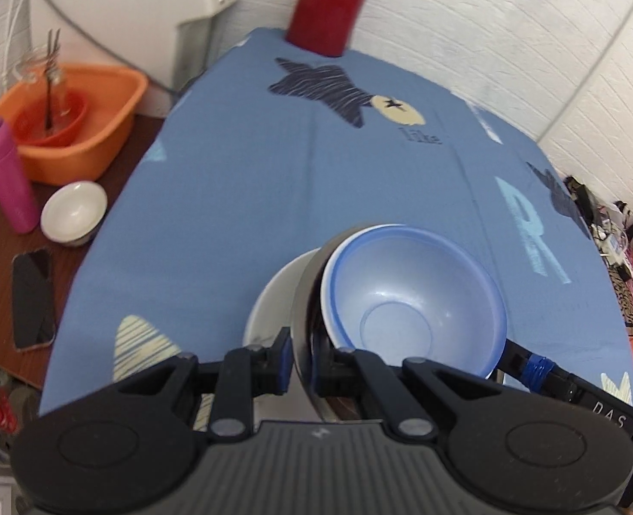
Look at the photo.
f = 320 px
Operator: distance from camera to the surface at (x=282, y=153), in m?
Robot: 0.348
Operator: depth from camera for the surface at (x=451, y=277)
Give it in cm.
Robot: 18.4
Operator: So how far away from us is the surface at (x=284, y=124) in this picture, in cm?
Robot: 38.4
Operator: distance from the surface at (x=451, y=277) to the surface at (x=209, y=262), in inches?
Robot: 7.1
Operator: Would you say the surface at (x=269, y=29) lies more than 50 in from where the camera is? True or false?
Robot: false
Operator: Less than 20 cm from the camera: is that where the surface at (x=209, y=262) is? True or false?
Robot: false
